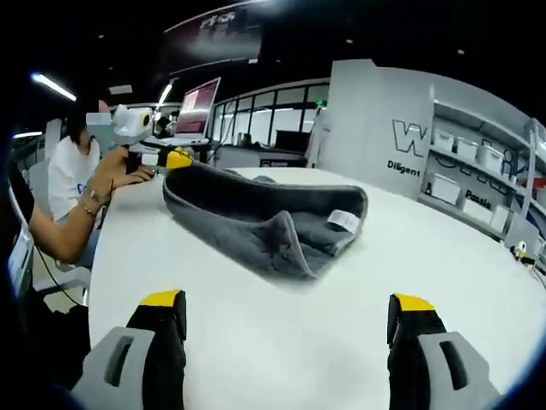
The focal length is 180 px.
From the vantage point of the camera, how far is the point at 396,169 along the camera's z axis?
7.015 feet

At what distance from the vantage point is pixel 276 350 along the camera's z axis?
0.109 meters

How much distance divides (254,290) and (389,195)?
86.6cm

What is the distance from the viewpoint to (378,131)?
221.1cm

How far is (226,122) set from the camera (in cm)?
596.9

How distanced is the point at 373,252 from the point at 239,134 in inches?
117.77

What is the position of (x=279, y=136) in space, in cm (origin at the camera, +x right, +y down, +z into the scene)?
(13.7, -157.8, 395.0)

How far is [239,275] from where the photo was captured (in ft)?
0.630

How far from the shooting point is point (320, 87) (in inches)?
126.83

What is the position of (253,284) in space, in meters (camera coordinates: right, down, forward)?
(-0.021, 0.085, 0.182)

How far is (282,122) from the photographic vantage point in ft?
13.774

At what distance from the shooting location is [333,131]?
103.32 inches

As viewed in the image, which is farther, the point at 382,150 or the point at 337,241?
the point at 382,150

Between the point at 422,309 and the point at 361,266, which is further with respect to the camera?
the point at 361,266

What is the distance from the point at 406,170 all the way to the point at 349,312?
8.746 ft

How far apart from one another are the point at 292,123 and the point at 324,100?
37.95 inches

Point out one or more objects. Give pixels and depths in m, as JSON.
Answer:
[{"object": "white worktop", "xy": [342, 316], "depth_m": 0.143}]

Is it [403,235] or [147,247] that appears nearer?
[147,247]
